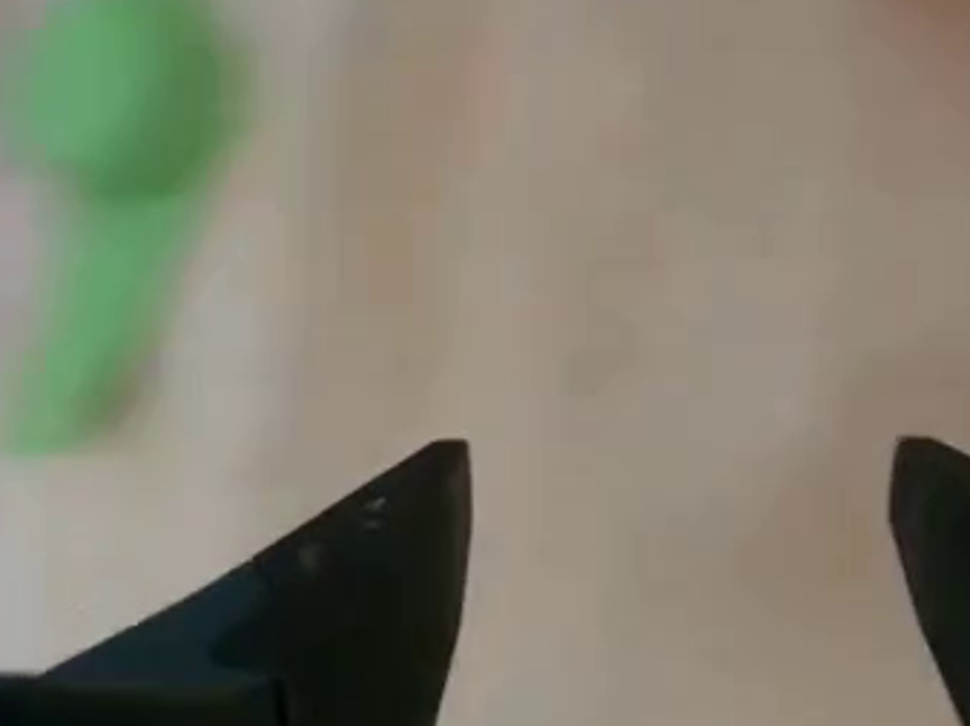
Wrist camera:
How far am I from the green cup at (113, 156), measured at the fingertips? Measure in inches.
7.7
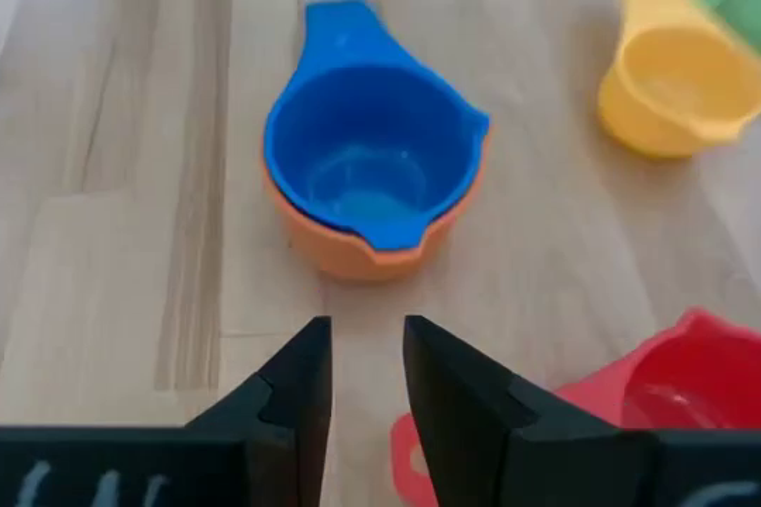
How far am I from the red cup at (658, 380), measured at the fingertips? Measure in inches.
5.4
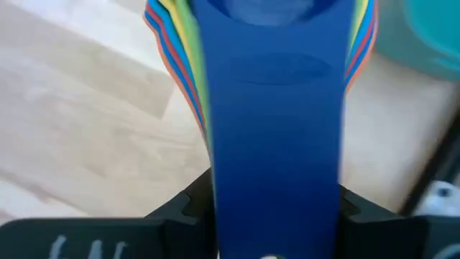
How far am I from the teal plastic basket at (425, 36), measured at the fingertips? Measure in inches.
6.5
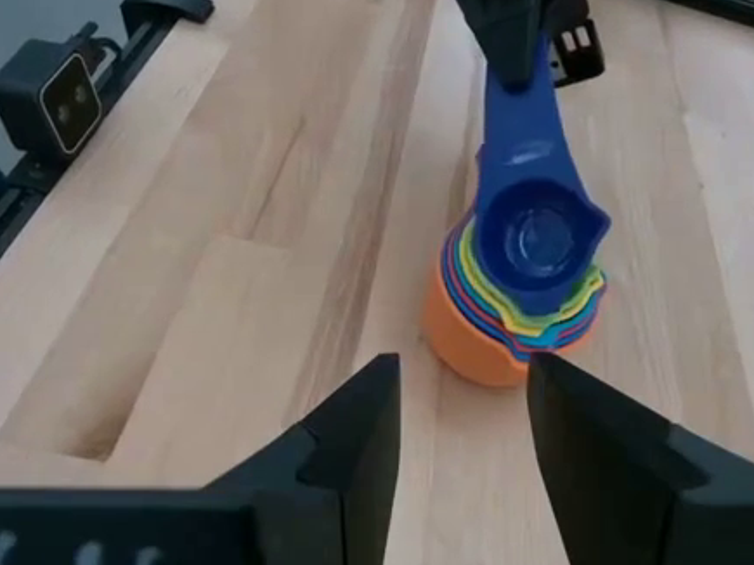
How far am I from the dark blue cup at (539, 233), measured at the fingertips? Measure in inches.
6.5
